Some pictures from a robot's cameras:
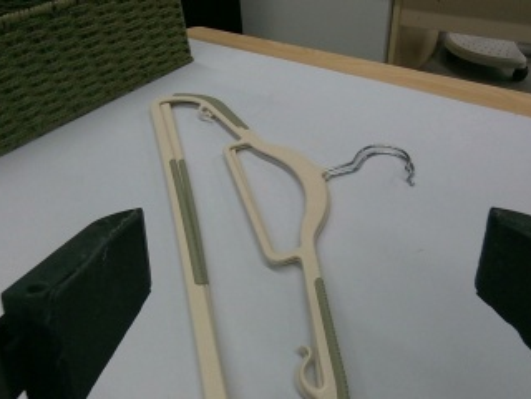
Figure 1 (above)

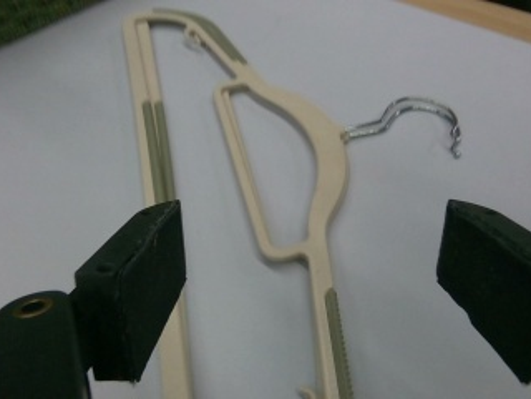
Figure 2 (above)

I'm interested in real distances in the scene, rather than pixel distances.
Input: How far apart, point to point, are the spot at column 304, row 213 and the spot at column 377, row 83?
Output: 133 mm
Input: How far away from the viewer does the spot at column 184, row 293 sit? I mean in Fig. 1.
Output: 245 mm
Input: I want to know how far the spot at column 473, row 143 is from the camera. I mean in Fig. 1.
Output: 327 mm
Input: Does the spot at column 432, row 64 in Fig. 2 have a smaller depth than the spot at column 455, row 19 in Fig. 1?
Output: Yep
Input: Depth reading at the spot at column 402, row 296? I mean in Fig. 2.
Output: 175 mm
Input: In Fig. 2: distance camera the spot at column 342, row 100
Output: 264 mm
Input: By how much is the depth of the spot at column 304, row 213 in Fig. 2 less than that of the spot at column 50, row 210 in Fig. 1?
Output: 115 mm
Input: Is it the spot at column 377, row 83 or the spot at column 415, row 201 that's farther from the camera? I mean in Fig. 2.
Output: The spot at column 377, row 83
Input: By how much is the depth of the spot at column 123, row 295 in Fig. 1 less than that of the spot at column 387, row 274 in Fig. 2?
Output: 103 mm
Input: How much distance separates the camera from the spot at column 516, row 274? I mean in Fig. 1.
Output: 78 mm
